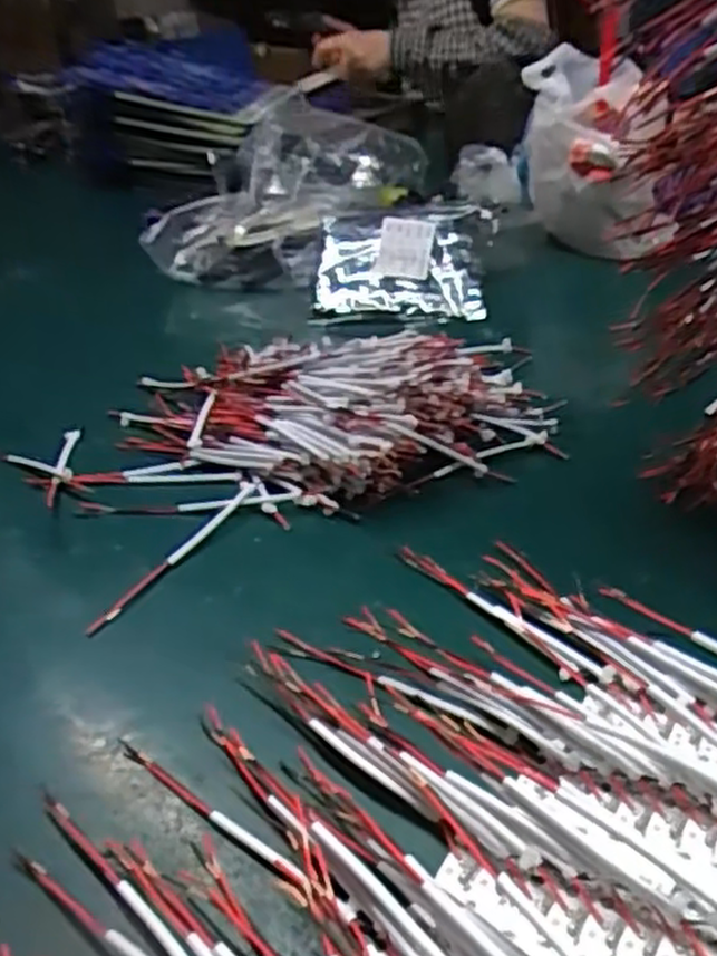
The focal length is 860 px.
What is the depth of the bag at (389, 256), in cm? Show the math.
Opposite edges: (316, 270), (482, 273)
Real span ≈ 15.7 cm
Span in the image = √((482 - 316)² + (273 - 270)²) = 166 px
Distance = focal length × real span / span in the image = 860 × 15.7 / 166 = 81.3 cm
